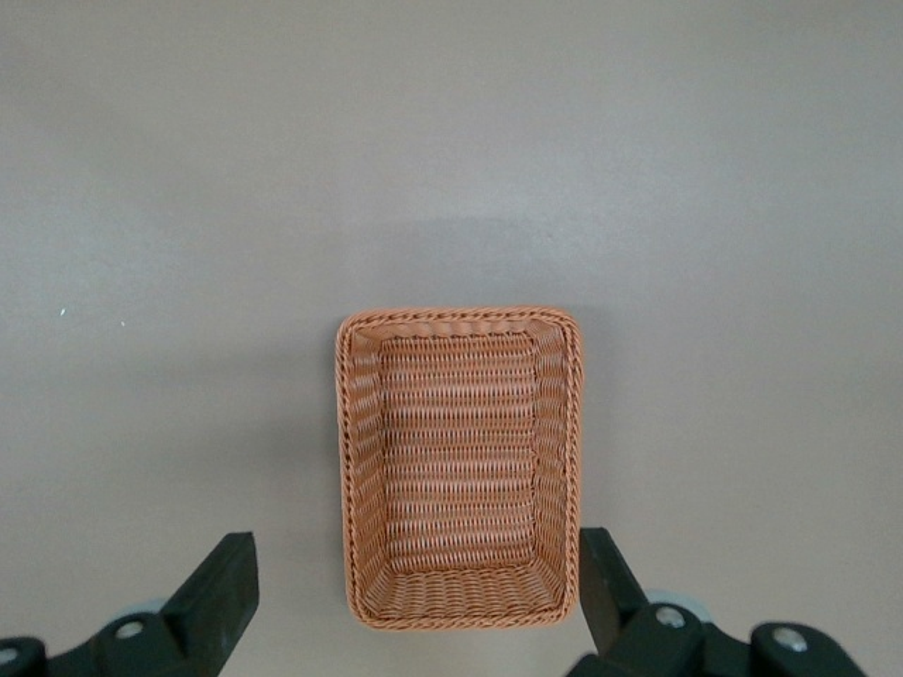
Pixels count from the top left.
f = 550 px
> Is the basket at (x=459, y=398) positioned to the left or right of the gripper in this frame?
right
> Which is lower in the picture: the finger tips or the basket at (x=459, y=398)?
the finger tips
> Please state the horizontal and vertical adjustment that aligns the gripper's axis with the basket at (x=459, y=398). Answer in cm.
right: 2.0 / down: 5.4
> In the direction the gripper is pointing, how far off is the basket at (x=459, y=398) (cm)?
43.2
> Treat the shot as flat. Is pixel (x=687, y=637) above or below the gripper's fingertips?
below
